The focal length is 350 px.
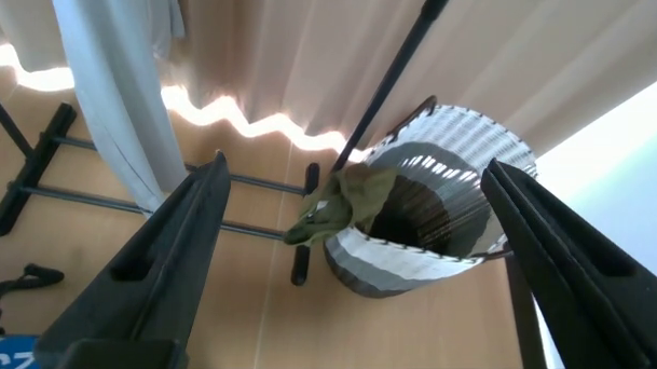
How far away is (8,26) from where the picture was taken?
85.8cm

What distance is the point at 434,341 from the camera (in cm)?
100.9

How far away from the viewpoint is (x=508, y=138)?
84.9cm

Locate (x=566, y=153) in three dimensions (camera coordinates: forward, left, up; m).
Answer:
(1.061, -0.728, 0.094)

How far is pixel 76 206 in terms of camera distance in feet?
2.801

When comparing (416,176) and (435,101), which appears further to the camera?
(416,176)

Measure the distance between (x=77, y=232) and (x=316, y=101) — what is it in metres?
0.736

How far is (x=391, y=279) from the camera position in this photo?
772mm

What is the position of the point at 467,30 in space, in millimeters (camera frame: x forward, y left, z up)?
(860, -342, 378)

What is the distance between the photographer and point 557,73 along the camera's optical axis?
2.999ft

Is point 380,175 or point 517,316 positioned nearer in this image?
point 380,175

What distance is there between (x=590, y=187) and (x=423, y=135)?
52.8cm

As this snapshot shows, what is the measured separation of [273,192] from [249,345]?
0.413 metres

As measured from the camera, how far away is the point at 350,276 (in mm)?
899

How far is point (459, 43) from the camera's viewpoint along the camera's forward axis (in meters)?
0.888

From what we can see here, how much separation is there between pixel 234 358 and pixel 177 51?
81.4 cm

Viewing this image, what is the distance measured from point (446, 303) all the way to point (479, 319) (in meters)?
0.124

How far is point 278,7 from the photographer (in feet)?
2.721

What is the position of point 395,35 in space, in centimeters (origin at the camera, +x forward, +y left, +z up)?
(89.5, -17.0, 38.0)

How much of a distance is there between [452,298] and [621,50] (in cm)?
78.8
